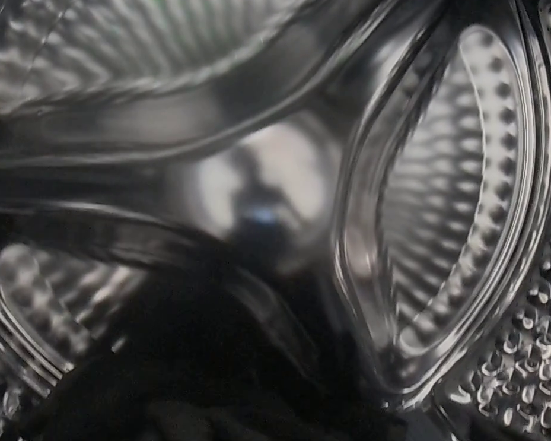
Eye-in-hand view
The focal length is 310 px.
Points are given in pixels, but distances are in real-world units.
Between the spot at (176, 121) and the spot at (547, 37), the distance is 11.1 inches.
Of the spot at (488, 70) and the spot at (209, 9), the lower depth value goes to the spot at (209, 9).
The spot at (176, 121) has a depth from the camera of 6.3 inches.
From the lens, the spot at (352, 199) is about 7.1 inches away.
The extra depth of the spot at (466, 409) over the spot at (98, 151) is 1.9 inches.
